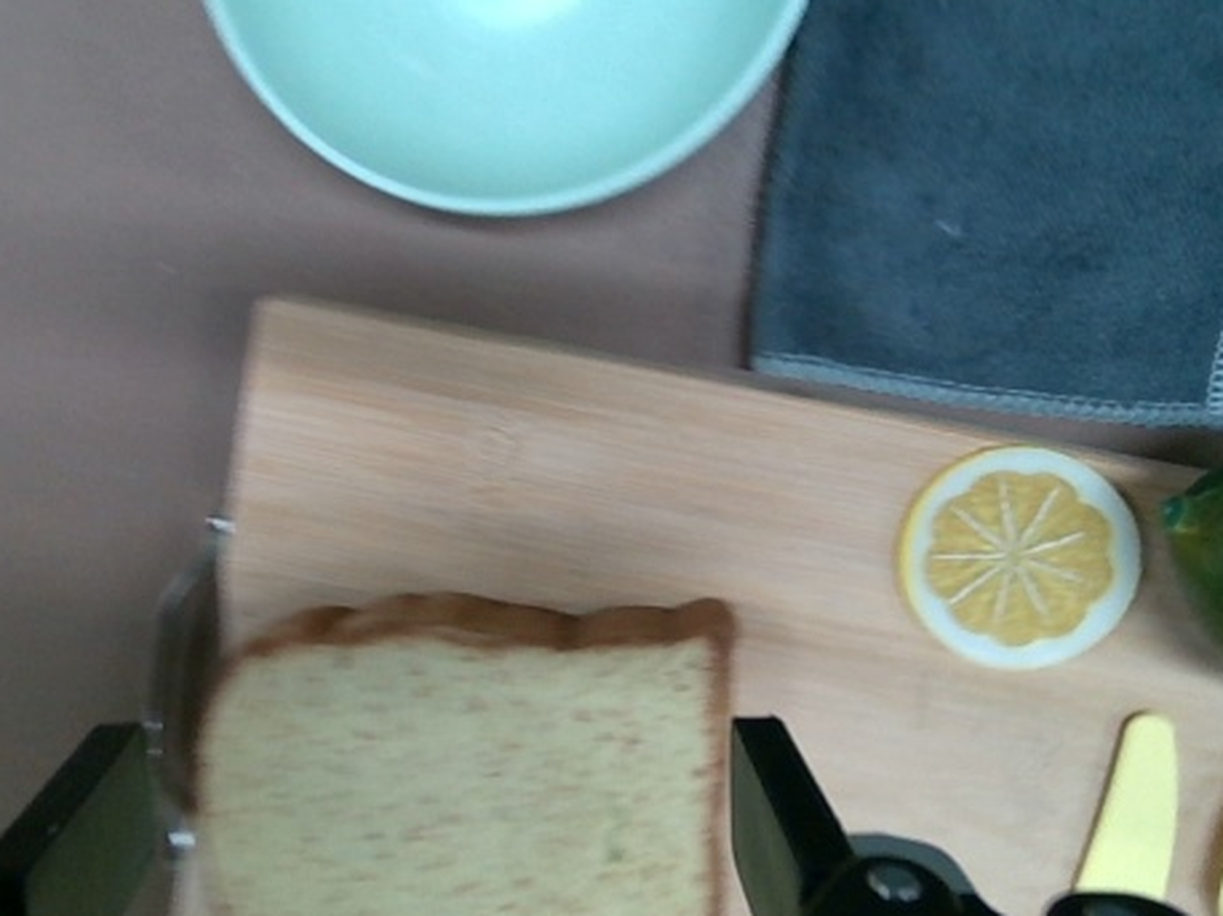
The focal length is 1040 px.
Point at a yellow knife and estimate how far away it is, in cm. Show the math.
Position in the image: (1130, 850)
Endpoints: (1103, 797), (1175, 820)
Size in the image = sqrt((1175 - 1103)^2 + (820 - 797)^2) = 76 px
True size: about 1.9 cm
Depth = focal length * true size / size in the image = 1040 * 1.9 / 76 = 26.0 cm
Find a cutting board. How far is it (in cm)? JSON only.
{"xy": [412, 452], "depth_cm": 27.7}
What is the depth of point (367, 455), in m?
0.278
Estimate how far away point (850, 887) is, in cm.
10.5
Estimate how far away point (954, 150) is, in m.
0.256
